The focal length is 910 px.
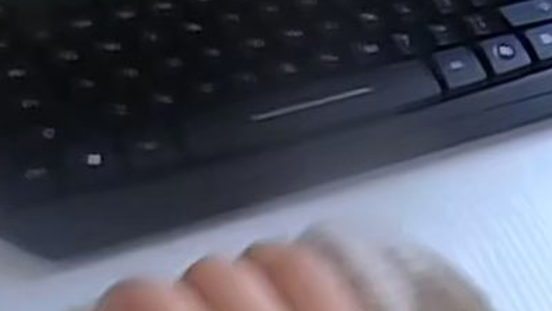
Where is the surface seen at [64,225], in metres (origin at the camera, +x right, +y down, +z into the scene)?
(-0.083, 0.027, 0.373)

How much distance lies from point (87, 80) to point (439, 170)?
158 mm

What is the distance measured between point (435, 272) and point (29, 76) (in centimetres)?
19.8

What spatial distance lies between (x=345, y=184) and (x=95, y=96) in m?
0.11

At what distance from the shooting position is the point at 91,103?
394 mm

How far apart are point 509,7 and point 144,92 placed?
174mm

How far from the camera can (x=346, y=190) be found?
0.39m

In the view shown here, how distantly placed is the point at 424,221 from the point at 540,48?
0.327 feet

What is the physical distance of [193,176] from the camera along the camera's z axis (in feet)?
1.26

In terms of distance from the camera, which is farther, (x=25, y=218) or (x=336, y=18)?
(x=336, y=18)

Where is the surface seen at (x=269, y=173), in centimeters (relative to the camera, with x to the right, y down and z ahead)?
(-0.2, 0.8, 39.0)

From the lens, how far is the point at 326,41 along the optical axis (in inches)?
16.41

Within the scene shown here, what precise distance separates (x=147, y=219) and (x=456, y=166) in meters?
0.14

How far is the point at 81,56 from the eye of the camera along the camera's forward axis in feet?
1.35

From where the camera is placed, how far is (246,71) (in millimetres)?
406

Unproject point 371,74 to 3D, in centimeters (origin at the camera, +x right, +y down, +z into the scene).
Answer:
(4.3, -3.6, 40.5)

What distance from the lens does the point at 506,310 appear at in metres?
0.39

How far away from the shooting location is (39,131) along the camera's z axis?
1.269ft

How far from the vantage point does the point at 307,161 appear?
394 mm

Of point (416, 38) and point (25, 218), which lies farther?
point (416, 38)

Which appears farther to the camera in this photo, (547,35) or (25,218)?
(547,35)
